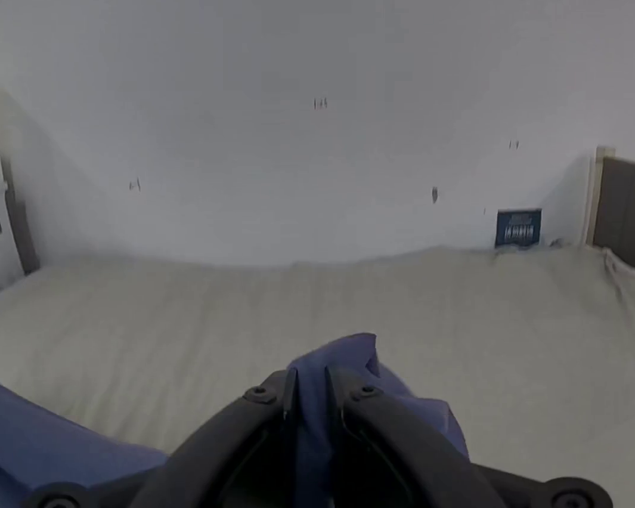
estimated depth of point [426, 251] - 1.01 meters
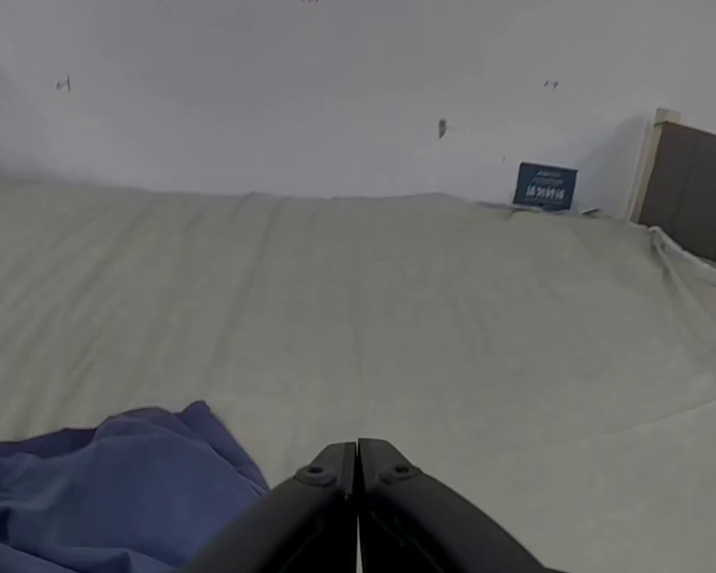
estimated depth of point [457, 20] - 0.83 meters
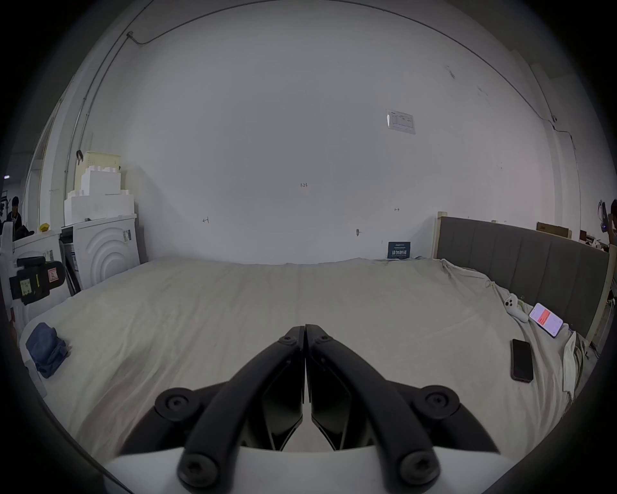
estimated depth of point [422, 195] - 1.08 meters
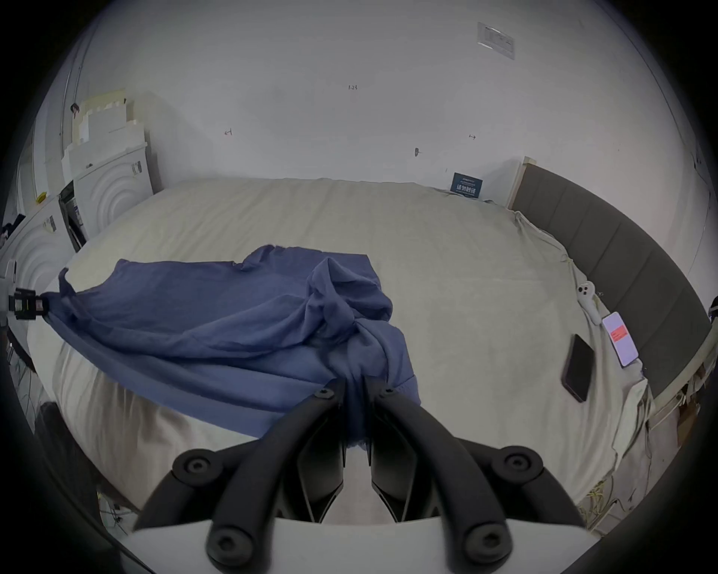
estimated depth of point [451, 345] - 0.28 meters
